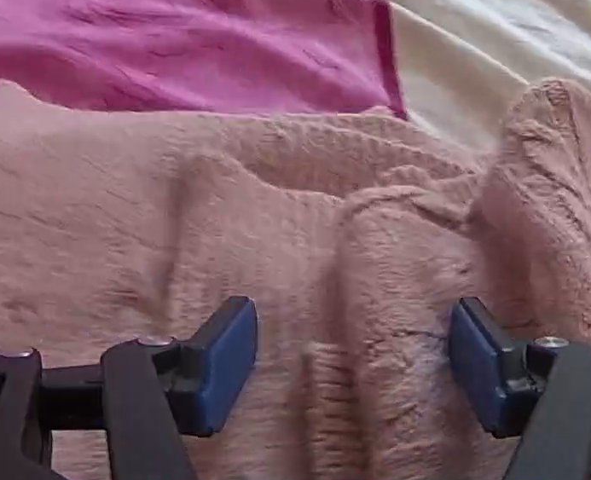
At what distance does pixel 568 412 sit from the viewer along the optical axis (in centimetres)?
7.6

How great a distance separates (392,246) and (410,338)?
25 millimetres

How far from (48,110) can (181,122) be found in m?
0.05

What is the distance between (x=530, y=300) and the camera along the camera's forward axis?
5.33 inches

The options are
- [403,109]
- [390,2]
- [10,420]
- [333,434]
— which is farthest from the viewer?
[390,2]

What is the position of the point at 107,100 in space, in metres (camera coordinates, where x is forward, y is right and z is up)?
(0.240, -0.075, 0.053)

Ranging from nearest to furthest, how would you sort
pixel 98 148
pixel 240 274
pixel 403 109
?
pixel 240 274 → pixel 98 148 → pixel 403 109

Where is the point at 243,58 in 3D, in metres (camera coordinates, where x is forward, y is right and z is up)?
(0.271, -0.023, 0.079)

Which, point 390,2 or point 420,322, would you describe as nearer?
point 420,322

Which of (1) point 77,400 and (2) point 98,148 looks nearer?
(1) point 77,400

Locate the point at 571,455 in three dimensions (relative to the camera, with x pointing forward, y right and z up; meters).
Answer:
(0.067, 0.032, -0.026)

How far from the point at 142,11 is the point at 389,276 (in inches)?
7.79

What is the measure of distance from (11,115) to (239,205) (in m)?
0.09

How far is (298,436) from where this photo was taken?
5.25 inches

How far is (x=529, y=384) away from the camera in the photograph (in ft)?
0.31

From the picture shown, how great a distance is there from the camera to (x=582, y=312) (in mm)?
125

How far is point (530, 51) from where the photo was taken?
0.32 m

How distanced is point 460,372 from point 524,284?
0.108ft

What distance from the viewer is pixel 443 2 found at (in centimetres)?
32.8

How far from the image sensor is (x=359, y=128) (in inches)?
8.47

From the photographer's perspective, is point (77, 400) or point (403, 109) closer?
point (77, 400)

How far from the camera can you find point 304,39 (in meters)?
0.29

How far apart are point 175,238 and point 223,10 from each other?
15.8 cm
